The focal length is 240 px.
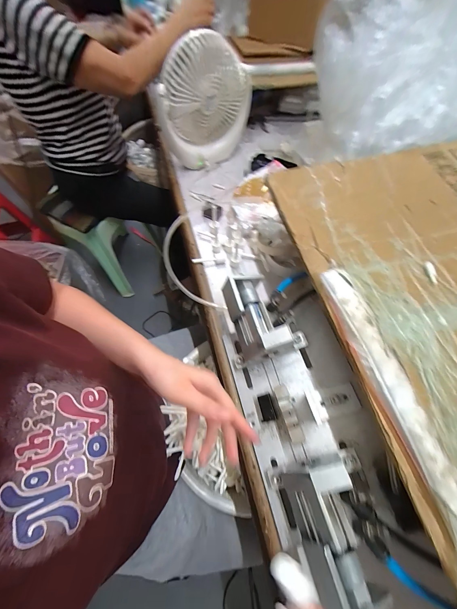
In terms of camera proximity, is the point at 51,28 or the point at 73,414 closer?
the point at 73,414

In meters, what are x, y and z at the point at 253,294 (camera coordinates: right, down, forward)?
(0.038, -0.013, 0.370)

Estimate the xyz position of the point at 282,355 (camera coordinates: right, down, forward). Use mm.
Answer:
(80, 78, 361)

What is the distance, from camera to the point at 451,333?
27.2cm

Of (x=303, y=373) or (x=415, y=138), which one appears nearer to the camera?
(x=303, y=373)

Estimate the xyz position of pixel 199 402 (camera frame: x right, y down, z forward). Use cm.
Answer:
(-2.9, 9.8, 23.2)

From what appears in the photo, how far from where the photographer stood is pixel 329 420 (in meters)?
0.309

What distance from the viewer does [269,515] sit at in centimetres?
28.8

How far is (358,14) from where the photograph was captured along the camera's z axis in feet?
1.351

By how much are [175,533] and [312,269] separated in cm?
47.7

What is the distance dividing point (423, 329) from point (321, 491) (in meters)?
0.206

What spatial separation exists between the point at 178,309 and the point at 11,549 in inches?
41.94

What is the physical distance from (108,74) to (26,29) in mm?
147

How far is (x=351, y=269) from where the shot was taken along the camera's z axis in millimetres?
311

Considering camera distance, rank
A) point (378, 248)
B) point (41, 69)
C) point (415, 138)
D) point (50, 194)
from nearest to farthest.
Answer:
point (378, 248), point (415, 138), point (41, 69), point (50, 194)

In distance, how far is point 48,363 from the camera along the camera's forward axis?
0.669ft

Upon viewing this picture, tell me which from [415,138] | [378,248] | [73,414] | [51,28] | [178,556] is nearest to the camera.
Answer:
[73,414]

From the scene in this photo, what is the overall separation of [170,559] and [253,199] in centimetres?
68.0

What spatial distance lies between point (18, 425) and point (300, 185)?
44.4 centimetres

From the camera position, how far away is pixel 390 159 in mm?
415

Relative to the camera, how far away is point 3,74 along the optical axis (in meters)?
0.574

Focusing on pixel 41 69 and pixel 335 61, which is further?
pixel 41 69

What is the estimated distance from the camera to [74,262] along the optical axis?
87.5 cm
